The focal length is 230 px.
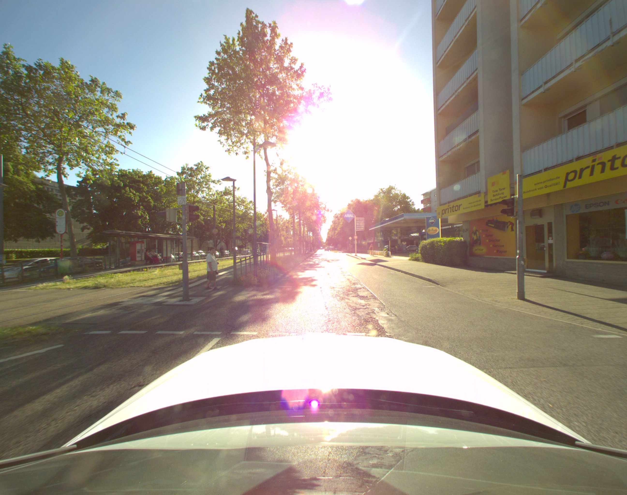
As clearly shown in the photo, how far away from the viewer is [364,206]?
212ft

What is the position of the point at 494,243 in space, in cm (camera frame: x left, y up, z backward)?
(-960, 17, -1275)

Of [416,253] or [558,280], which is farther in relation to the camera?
[416,253]

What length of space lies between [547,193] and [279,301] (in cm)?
1145

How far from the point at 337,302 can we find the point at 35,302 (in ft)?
29.3

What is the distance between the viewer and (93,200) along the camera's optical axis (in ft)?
104

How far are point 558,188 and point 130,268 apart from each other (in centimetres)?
2184

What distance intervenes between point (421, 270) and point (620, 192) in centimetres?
760

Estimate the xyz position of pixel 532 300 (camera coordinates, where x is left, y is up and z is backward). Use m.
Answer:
(-5.93, -1.47, -6.49)

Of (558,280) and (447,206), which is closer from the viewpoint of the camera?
(558,280)

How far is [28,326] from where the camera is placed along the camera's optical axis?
4356 mm

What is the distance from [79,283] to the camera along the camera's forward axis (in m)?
10.6

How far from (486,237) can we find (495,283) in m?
5.88

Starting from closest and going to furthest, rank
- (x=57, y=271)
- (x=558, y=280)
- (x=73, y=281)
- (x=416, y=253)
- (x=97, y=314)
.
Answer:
(x=97, y=314)
(x=558, y=280)
(x=73, y=281)
(x=57, y=271)
(x=416, y=253)

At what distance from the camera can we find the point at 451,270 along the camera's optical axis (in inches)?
494

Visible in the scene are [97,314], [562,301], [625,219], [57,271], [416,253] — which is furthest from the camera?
[416,253]

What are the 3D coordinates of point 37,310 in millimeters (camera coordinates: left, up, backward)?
(7038, -1590, -5883)

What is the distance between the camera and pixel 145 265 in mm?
18314

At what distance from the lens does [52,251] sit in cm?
4268

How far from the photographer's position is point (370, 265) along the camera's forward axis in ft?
60.9

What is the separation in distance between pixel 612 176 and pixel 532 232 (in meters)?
5.15

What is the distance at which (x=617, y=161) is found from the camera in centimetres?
624

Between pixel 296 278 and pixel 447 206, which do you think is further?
pixel 447 206
